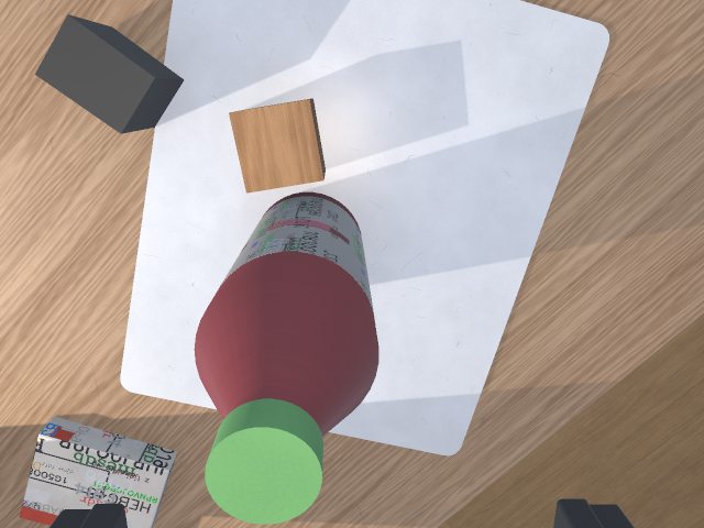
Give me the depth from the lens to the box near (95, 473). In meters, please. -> 0.374 meters
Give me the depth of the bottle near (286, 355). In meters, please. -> 0.165 meters
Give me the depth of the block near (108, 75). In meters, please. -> 0.265 meters
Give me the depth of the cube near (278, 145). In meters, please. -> 0.287 meters
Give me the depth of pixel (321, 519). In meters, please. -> 0.418 meters
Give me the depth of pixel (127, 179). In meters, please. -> 0.336 meters
